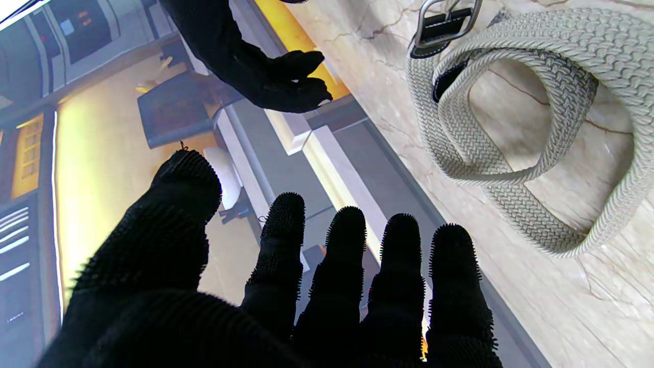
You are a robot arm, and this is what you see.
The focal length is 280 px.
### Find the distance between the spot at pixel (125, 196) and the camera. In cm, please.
About 54.0 cm

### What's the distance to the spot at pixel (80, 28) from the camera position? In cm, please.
About 77.5 cm

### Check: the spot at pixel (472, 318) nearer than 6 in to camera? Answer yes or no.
Yes

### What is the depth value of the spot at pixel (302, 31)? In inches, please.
About 26.5 in

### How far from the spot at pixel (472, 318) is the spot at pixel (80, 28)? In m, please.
About 1.118 m

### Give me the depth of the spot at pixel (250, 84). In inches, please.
About 8.9 in

